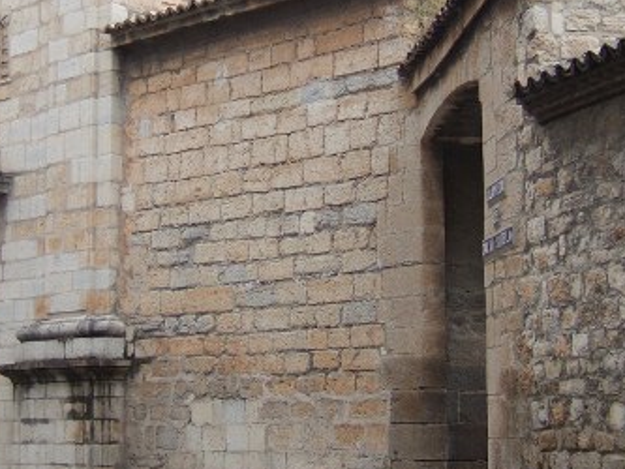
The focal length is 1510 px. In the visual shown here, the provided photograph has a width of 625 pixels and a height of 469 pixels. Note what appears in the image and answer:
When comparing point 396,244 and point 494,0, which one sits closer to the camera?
point 494,0

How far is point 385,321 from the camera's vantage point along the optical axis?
15.4 meters

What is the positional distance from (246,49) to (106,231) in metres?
2.88

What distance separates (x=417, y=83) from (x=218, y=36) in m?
3.28

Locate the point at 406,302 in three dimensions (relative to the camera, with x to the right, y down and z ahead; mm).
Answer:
(942, 688, 15246)

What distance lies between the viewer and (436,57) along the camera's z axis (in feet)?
47.1

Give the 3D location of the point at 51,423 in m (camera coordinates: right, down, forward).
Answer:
(-3.18, 2.30, 18.39)

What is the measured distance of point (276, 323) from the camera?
16.5 meters

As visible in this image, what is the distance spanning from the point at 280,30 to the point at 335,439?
15.2ft

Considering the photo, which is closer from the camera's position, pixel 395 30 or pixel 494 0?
pixel 494 0

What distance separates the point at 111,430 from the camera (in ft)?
58.7

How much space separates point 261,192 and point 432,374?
3162 mm

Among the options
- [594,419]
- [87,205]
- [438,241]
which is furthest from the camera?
[87,205]

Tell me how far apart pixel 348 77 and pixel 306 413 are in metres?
3.62

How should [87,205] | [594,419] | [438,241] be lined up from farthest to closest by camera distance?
[87,205] → [438,241] → [594,419]

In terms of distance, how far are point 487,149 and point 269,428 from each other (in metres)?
4.89

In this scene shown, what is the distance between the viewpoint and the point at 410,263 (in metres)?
15.3

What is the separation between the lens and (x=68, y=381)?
18.2 meters

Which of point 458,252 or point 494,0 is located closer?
point 494,0

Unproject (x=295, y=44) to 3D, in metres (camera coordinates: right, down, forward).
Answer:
(-0.19, -2.12, 16.84)

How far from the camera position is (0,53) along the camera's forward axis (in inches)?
798

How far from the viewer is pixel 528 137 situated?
11.9m

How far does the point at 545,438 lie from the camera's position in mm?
11390
